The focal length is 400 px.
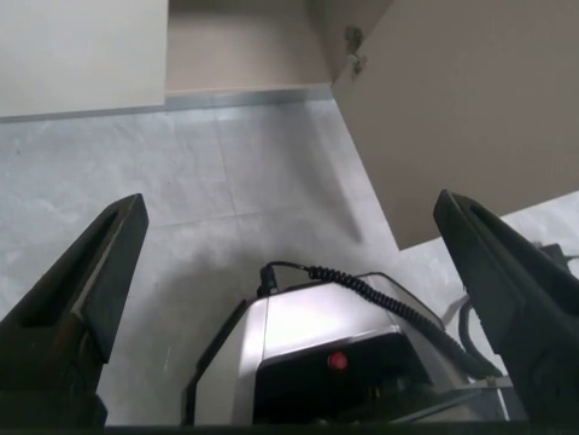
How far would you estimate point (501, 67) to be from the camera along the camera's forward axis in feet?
1.85

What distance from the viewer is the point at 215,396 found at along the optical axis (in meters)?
0.56

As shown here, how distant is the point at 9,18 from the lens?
0.49 m

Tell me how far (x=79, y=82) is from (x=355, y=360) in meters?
0.65

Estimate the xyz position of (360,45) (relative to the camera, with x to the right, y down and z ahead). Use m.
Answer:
(0.141, -0.350, 0.818)

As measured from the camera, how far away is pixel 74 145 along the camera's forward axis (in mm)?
810

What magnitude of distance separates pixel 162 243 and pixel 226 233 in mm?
140

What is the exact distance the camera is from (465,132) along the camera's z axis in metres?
0.64

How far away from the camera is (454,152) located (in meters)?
0.67

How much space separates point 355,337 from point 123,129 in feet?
2.12

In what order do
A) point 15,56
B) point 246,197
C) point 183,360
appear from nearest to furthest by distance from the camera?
point 15,56 → point 183,360 → point 246,197

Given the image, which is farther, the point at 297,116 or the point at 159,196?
the point at 297,116

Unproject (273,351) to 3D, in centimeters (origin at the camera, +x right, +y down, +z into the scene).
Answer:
(-2.6, 19.9, 58.7)

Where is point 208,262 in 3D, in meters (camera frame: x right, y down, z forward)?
(-0.179, 0.098, 0.845)

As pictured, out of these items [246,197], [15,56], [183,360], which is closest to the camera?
[15,56]

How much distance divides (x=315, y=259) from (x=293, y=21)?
553 millimetres

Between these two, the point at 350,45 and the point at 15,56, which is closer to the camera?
the point at 15,56

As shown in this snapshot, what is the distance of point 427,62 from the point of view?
0.67 metres

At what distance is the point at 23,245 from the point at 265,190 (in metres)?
0.52

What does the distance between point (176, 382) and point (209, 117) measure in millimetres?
587

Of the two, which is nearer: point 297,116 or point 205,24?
point 205,24

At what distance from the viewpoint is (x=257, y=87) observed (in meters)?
0.83

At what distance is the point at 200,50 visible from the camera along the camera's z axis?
2.687ft
